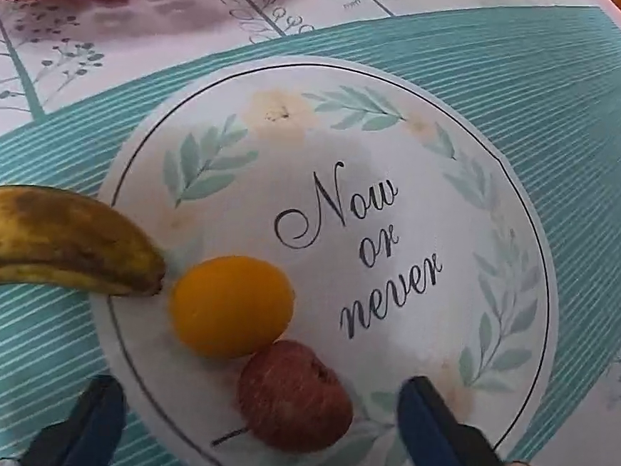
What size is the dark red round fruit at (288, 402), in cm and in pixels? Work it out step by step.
Actual span ≈ 3.0 cm
Endpoints: (247, 428), (334, 374)
Span in pixels = √((334 - 247)² + (428 - 374)²) = 102 px
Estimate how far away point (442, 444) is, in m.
0.083
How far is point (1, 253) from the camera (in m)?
0.121
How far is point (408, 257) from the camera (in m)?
0.169
